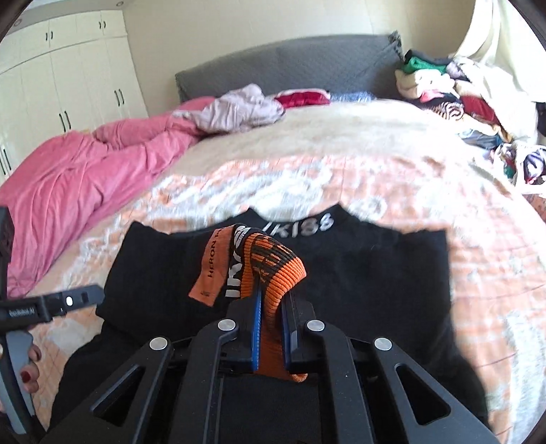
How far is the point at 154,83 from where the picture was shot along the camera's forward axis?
1990 millimetres

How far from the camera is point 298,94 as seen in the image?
4.507 feet

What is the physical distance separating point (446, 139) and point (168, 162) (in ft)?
3.28

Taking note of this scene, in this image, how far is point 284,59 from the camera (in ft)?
4.93

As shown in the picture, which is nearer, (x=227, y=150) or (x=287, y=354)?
(x=287, y=354)

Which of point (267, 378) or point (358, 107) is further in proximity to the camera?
point (358, 107)

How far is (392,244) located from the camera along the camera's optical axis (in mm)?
225

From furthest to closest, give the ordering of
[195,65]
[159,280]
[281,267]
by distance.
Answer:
[195,65]
[159,280]
[281,267]

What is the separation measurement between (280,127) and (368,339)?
0.89 metres

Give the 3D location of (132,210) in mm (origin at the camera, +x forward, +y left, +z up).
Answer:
(452, 340, 29)

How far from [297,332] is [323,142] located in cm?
61.6

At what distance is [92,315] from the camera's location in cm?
22.3

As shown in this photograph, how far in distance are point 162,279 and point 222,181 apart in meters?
0.33

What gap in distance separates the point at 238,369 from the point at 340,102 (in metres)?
1.61

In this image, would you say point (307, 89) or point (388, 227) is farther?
point (307, 89)

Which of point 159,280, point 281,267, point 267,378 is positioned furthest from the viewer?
point 159,280

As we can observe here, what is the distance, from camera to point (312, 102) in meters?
1.30

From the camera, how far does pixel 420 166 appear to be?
391 mm

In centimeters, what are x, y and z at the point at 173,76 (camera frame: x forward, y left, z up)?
(191.1, 112.9, 167.1)

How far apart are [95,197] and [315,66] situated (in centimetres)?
177.7

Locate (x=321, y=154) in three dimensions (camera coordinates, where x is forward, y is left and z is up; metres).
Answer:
(0.528, -0.121, 0.170)

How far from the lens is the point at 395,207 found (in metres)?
0.30

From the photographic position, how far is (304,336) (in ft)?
0.24
